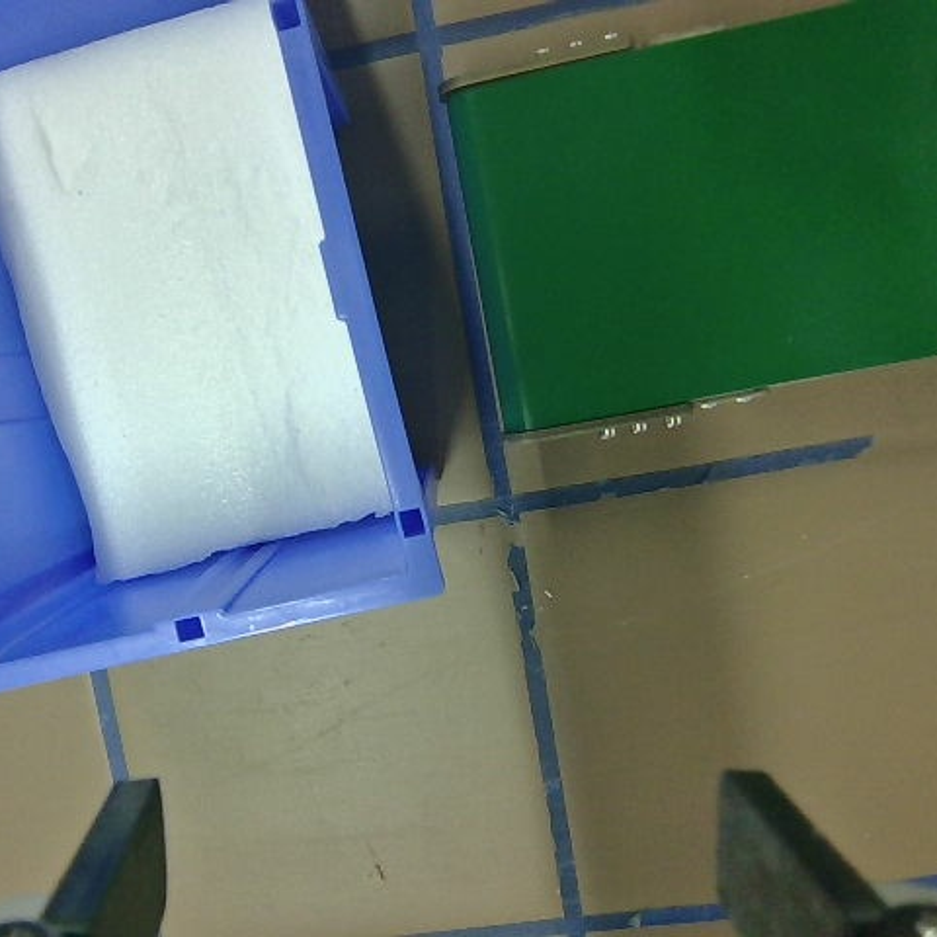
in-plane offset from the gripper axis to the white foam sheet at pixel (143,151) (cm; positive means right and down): -12, -18
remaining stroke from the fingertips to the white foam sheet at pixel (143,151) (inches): 12
